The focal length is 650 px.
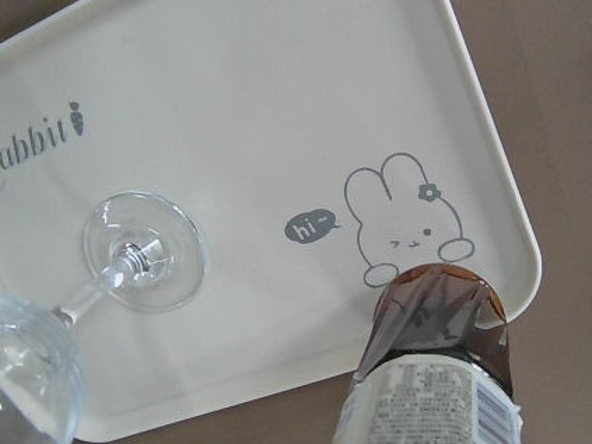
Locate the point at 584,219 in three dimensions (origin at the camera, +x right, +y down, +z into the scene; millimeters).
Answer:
(139, -1, 301)

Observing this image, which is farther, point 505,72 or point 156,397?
point 156,397

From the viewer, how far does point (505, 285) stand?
318 mm

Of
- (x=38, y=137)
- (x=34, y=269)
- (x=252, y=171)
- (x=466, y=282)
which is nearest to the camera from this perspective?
(x=466, y=282)

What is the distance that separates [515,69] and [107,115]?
204mm

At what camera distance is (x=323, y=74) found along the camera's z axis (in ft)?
1.015

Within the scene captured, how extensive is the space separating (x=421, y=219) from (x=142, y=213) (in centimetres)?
14.9

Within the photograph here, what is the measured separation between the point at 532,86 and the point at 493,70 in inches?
0.76

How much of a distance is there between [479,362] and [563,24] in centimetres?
15.8

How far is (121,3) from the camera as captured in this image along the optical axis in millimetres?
320

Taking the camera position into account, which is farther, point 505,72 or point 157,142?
point 157,142

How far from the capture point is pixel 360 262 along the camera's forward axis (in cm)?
33.4

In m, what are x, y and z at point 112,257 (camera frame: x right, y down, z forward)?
(-0.100, 0.019, 0.366)

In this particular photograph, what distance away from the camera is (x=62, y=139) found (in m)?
0.353

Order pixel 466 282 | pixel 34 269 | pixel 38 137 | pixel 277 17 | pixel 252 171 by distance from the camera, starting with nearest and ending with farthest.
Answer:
pixel 466 282 < pixel 277 17 < pixel 252 171 < pixel 38 137 < pixel 34 269

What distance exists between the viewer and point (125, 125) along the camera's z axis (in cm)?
34.2

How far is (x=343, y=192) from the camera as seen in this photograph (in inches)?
12.80

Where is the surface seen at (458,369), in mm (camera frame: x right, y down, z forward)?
(53, 48, 207)

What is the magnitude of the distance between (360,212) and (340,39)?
0.275 feet

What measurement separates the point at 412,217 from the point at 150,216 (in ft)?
0.457

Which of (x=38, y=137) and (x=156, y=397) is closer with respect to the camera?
(x=38, y=137)

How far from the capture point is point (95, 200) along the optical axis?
36.0cm

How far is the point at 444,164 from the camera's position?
30.8 cm
